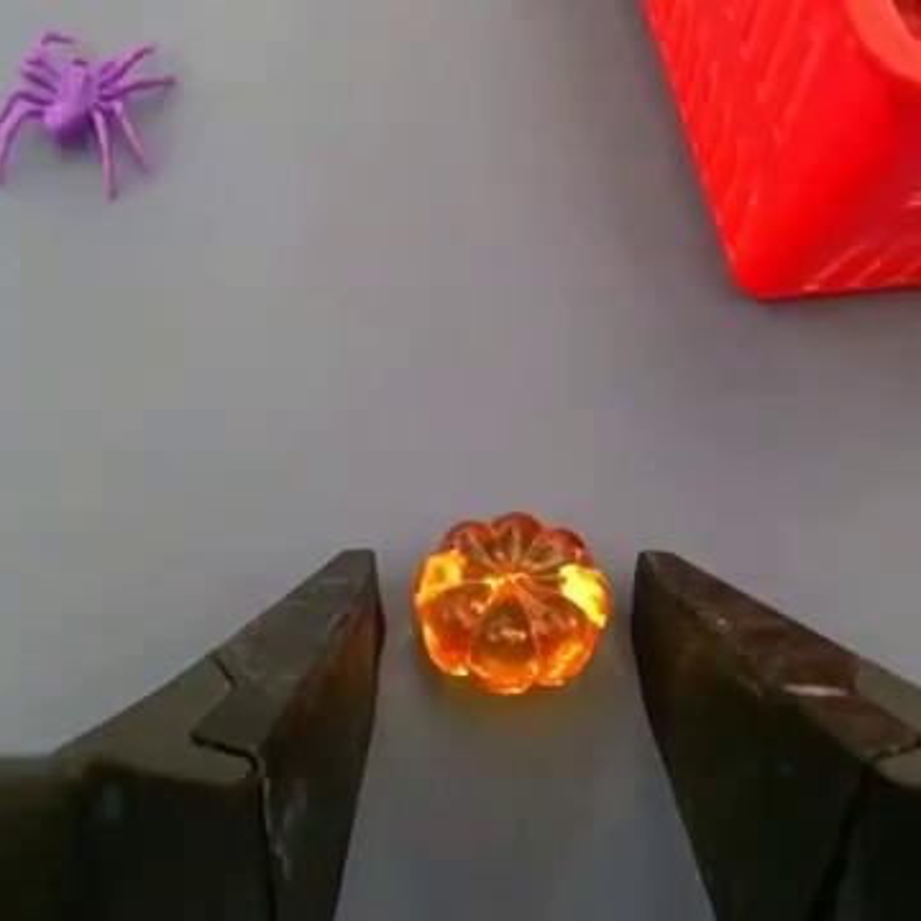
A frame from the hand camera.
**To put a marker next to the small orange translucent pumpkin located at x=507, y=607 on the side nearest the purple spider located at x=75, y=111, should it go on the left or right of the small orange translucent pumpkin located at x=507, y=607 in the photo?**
left

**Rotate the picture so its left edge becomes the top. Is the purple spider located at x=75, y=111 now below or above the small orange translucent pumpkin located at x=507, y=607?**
above

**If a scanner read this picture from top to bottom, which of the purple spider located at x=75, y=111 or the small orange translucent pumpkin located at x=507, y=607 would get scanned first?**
the purple spider

